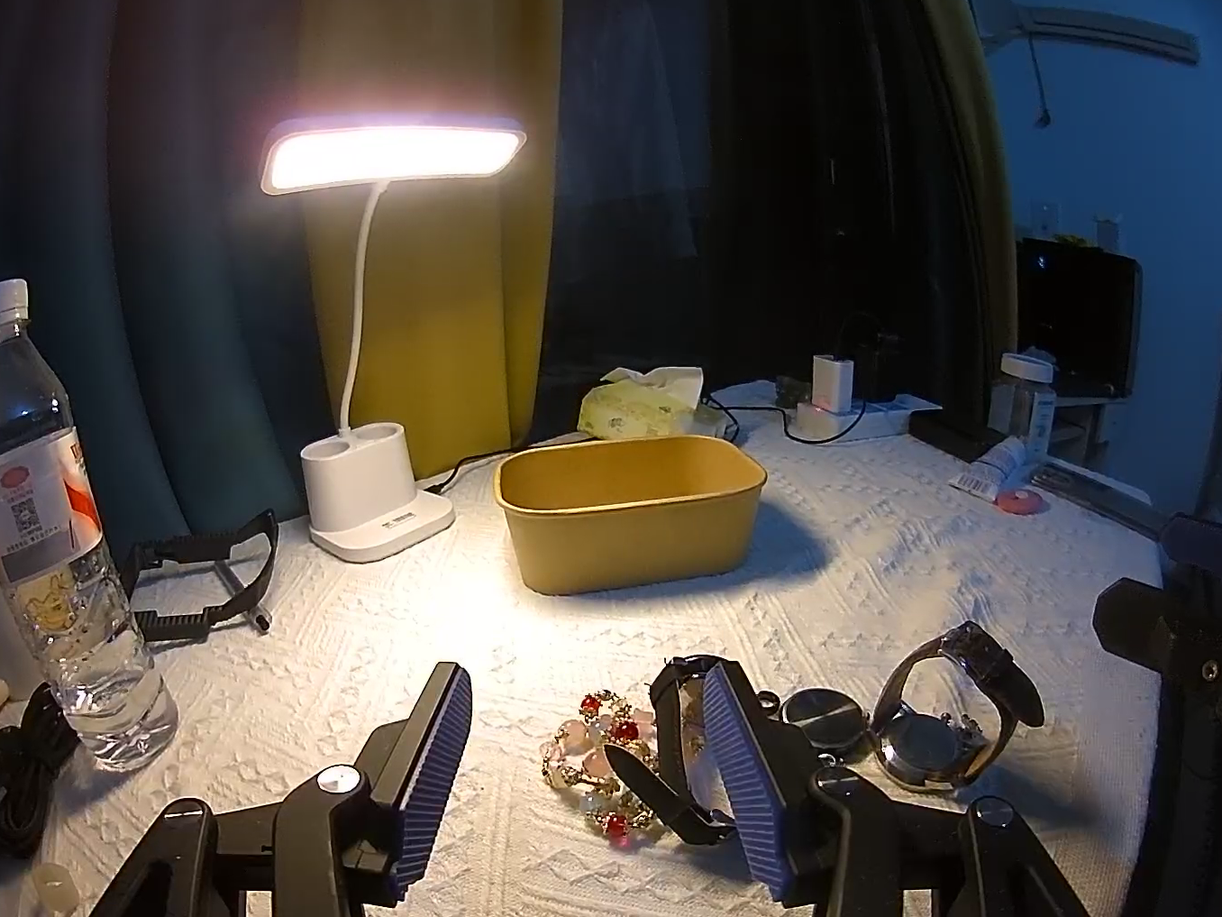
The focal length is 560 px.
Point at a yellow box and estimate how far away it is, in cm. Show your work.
Location: (616, 513)
Endpoints: (508, 527), (759, 494)
Size in pixels = √((759 - 508)² + (527 - 494)²) = 253 px
Physical size ≈ 14.5 cm
Depth = focal length · physical size / size in pixels = 560 · 14.5 / 253 = 32.1 cm
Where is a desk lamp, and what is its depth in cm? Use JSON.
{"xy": [366, 505], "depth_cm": 40.1}
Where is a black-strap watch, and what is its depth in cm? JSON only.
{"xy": [926, 754], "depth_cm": 17.7}
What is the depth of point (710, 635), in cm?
28.1
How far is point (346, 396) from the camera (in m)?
0.394
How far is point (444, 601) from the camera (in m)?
0.324
